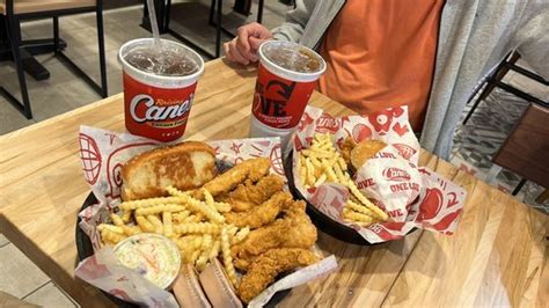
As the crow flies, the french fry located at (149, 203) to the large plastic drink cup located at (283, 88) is 25.6 centimeters.
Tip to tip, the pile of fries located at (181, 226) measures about 16.4 centimeters.
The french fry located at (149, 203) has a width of 1.0 centimeters.
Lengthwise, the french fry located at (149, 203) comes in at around 7.3 centimeters.
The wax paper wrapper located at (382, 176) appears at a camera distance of 90.8 centimeters.
